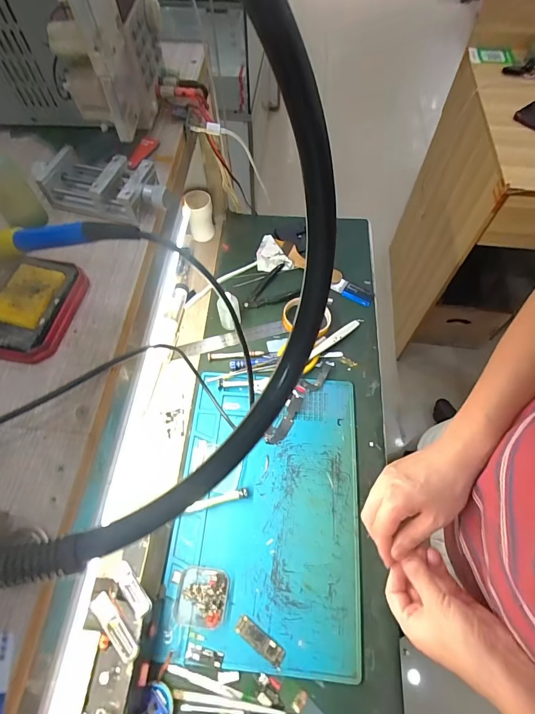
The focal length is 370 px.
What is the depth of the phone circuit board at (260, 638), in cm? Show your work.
Edge pixels: (237, 621), (282, 661)
Actual span ≈ 7.3 cm
Span in pixels = √((282 - 237)² + (661 - 621)²) = 60 px
Distance from the camera = focal length · actual span / span in pixels = 370 · 7.3 / 60 = 45.0 cm
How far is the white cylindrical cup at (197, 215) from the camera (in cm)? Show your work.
Edge pixels: (194, 189), (206, 242)
Actual span ≈ 10.8 cm
Span in pixels = √((206 - 194)² + (242 - 189)²) = 54 px
Distance from the camera = focal length · actual span / span in pixels = 370 · 10.8 / 54 = 74.0 cm
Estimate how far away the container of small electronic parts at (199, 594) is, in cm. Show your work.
Edge pixels: (203, 567), (203, 628)
Actual span ≈ 7.6 cm
Span in pixels = 628 - 567 = 61 px
Distance from the camera = focal length · actual span / span in pixels = 370 · 7.6 / 61 = 46.1 cm
